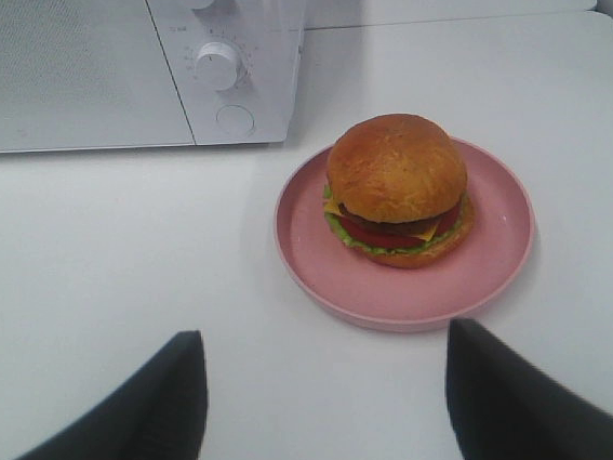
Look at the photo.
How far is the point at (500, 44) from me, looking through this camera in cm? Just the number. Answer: 60.1
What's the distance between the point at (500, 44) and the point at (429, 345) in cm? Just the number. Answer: 38.5
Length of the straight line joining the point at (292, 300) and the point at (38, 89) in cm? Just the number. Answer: 29.5
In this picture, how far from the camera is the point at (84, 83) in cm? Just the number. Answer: 47.5
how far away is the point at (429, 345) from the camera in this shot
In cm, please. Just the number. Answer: 38.1
